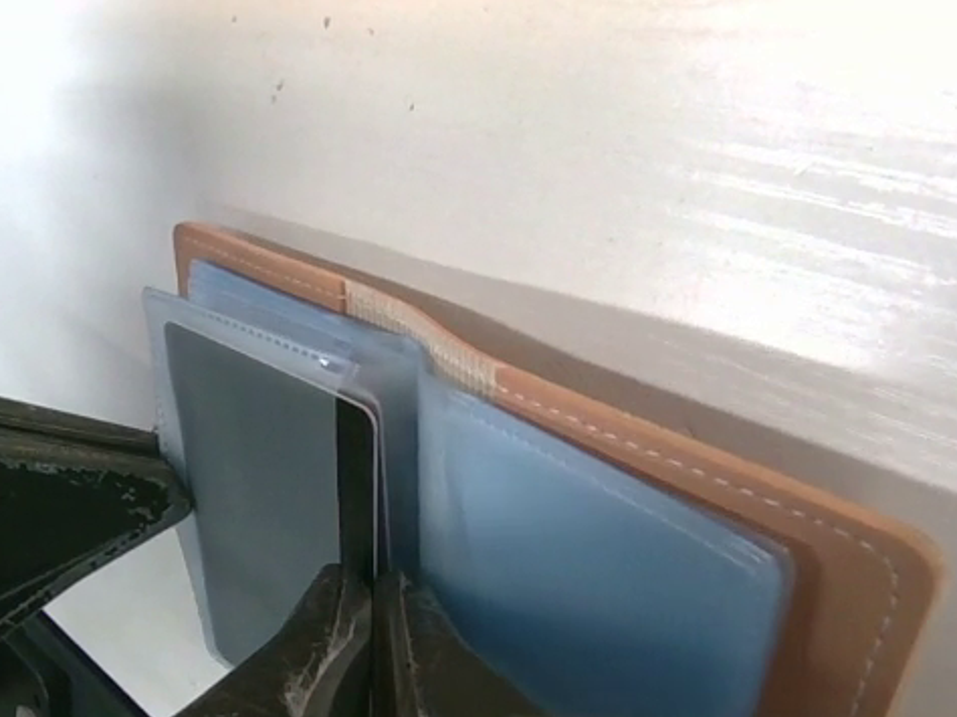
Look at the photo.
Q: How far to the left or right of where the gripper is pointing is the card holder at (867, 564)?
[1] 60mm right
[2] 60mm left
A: [1]
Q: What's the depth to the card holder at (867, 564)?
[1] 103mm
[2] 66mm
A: [1]
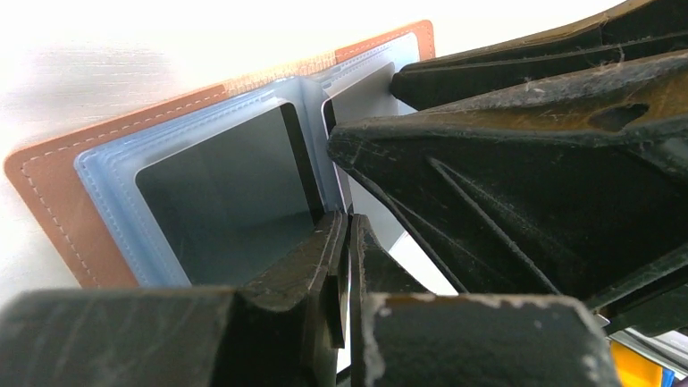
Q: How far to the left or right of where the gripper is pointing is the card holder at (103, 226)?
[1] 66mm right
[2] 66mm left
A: [2]
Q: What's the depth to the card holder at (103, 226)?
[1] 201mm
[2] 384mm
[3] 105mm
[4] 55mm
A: [3]
